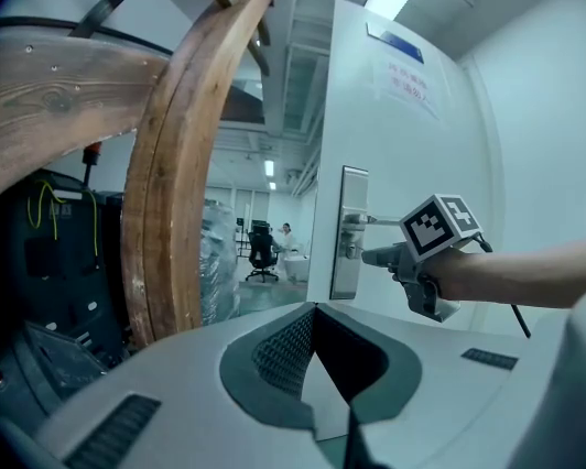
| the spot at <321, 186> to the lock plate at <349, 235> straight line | 0.132 meters |
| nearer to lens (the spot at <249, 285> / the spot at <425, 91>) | the spot at <425, 91> |
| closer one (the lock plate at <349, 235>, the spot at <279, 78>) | the lock plate at <349, 235> |
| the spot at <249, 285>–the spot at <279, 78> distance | 2.752 meters |
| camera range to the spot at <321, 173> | 0.361 meters |
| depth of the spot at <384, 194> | 0.383 meters |
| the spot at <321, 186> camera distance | 0.364 meters |
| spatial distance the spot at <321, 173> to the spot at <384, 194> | 0.180 meters |
